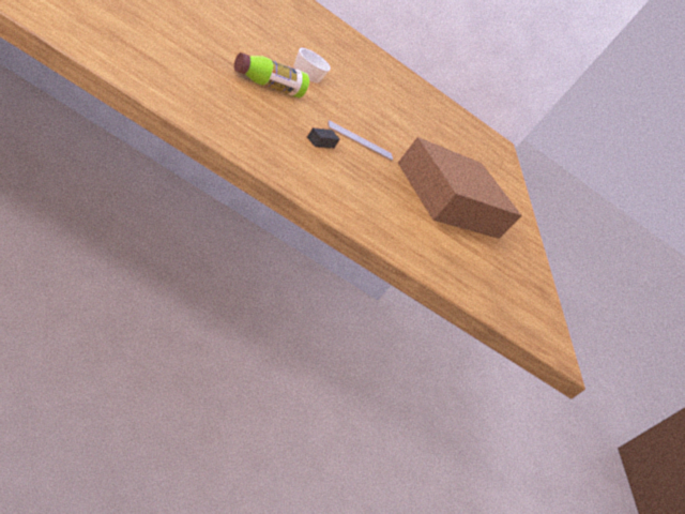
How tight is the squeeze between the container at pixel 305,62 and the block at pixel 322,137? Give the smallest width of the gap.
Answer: 20 cm
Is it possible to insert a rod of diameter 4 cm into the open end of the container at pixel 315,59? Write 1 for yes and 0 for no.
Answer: 1
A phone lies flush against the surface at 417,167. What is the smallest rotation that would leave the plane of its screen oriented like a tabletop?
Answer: 90 deg
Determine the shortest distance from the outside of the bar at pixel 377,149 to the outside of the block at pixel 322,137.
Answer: 4 cm
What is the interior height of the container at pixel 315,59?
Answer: 3 cm
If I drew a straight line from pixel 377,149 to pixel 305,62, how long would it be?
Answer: 22 cm
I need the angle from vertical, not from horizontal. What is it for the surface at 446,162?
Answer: 90 deg
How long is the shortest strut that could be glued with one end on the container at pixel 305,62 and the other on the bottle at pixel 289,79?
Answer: 8 cm
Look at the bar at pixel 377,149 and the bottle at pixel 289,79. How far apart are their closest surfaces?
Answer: 6 cm
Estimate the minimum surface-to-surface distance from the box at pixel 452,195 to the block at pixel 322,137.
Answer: 15 cm
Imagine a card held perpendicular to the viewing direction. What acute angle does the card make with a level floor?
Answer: 58 deg
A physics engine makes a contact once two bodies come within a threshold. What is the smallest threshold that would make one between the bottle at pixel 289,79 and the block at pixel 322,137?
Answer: 9 cm
